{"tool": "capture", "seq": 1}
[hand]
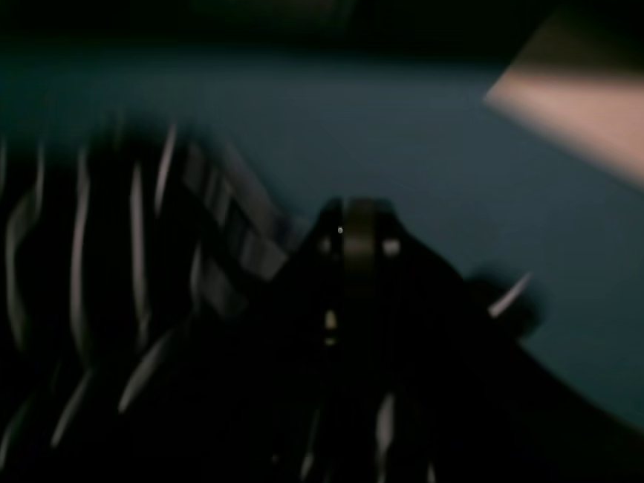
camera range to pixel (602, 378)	19.7 centimetres.
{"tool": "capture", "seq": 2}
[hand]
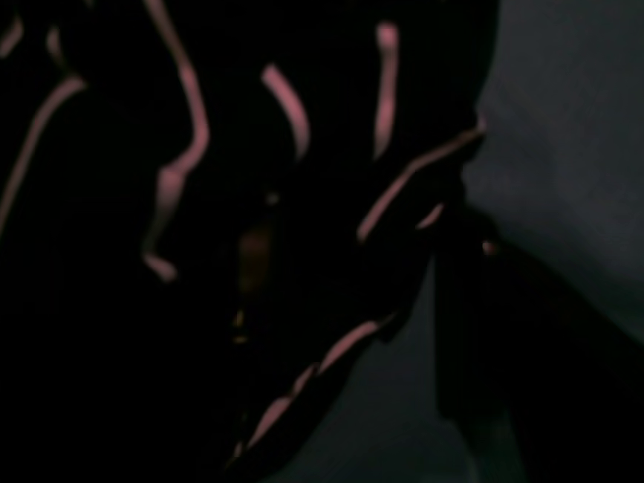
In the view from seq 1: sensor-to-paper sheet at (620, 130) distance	24.2 centimetres.
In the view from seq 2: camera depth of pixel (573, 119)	9.5 centimetres.
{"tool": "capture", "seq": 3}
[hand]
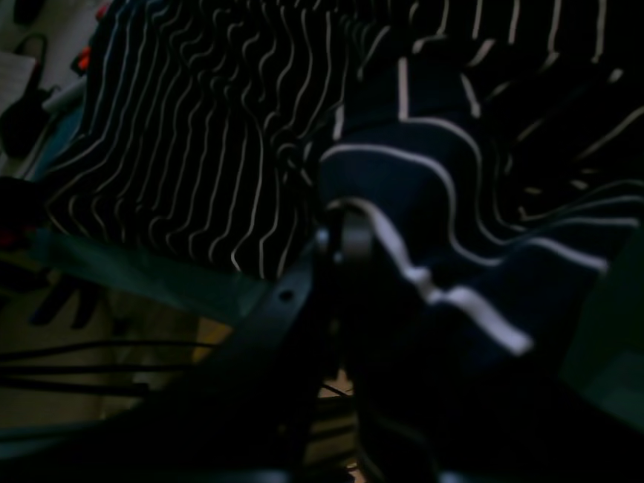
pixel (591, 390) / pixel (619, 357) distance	2.1 centimetres.
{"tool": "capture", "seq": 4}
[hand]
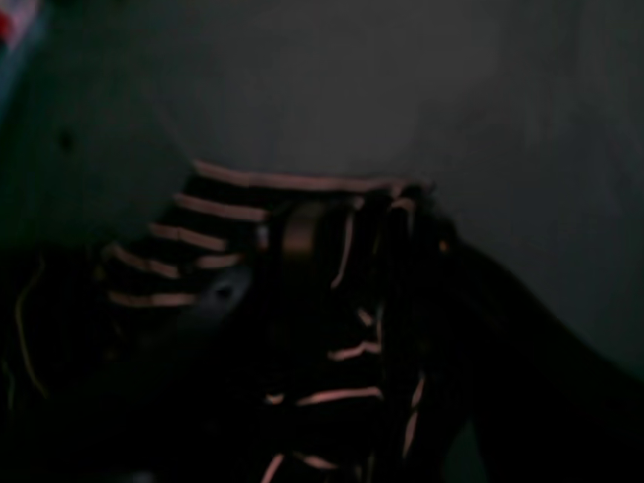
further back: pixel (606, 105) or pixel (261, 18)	Pixel (261, 18).
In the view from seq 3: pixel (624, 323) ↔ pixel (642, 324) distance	0.8 centimetres.
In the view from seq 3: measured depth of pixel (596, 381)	18.5 centimetres.
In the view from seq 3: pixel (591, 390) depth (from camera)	18.5 centimetres.
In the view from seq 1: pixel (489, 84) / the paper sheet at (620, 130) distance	8.9 centimetres.
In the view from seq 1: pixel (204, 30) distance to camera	30.2 centimetres.
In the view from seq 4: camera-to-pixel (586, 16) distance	21.1 centimetres.
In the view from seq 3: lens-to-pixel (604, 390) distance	18.3 centimetres.
